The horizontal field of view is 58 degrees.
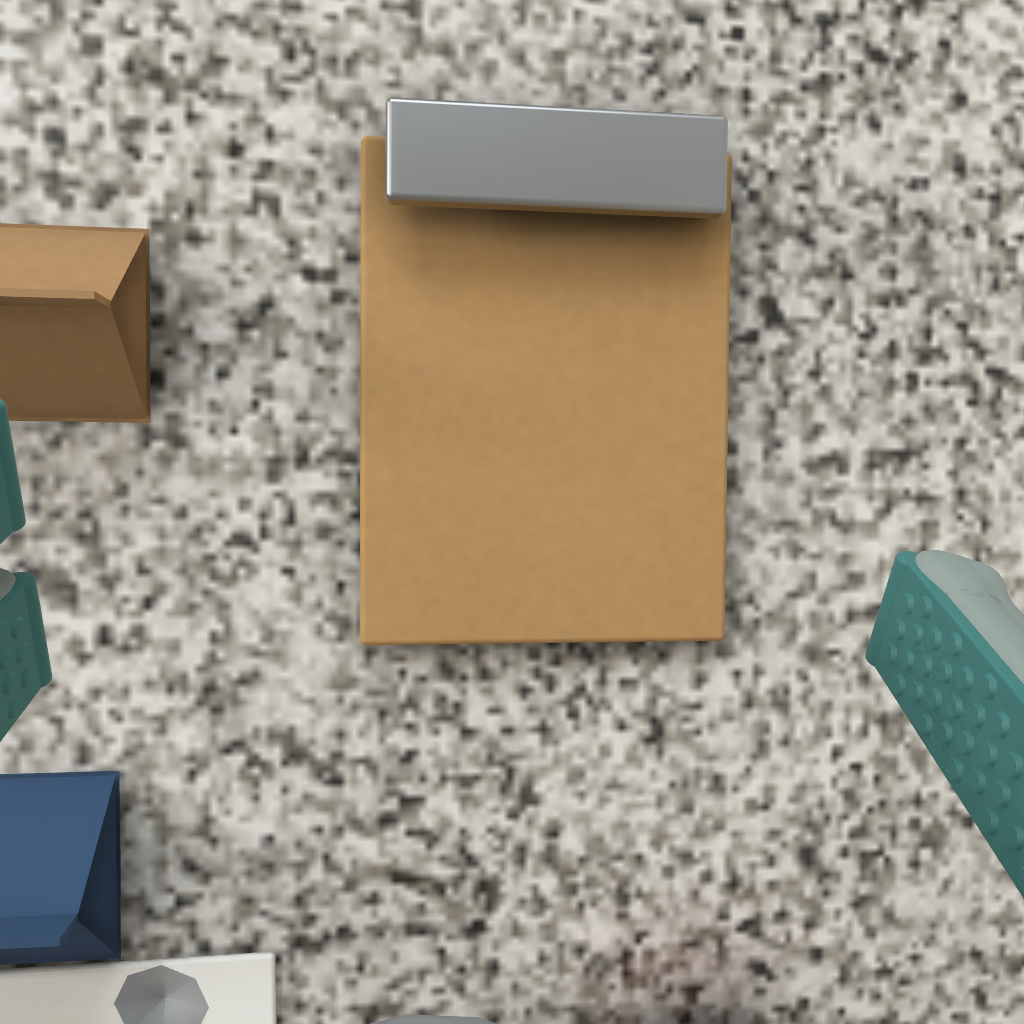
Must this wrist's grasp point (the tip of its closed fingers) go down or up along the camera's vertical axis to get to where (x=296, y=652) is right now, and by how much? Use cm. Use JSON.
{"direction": "down", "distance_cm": 3.6}

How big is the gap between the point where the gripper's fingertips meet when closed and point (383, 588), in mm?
165

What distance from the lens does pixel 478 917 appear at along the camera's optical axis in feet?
1.012

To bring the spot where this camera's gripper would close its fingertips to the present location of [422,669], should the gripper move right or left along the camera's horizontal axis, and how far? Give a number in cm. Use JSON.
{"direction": "left", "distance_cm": 2.3}

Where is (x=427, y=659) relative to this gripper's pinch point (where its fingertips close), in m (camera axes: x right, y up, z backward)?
(-0.021, -0.039, -0.171)

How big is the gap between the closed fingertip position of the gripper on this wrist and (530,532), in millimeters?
166

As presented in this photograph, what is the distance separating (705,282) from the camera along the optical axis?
0.302 meters

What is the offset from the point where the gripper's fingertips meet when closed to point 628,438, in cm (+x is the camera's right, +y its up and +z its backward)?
(4.4, 3.3, -16.8)

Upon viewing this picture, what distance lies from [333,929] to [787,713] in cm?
16.8

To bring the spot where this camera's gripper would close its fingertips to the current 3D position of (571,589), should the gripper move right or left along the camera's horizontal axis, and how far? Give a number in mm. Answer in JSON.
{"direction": "right", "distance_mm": 26}

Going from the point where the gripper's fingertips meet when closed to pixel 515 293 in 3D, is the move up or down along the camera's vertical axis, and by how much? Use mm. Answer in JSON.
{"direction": "up", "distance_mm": 78}

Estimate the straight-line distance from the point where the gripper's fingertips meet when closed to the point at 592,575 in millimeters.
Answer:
172

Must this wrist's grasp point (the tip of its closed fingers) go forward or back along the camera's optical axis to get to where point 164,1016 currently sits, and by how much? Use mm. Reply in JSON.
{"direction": "back", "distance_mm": 108}

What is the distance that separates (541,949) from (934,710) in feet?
0.762

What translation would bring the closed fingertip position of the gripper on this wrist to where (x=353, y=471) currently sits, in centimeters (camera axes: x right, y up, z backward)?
(-4.4, 2.2, -16.6)

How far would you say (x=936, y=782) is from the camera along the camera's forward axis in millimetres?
326

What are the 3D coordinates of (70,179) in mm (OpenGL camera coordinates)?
(-136, 102, -285)

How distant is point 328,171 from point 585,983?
281 millimetres

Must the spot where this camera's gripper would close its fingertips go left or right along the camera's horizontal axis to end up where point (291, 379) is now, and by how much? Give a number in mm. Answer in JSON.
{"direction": "left", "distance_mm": 64}

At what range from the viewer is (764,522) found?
0.315m
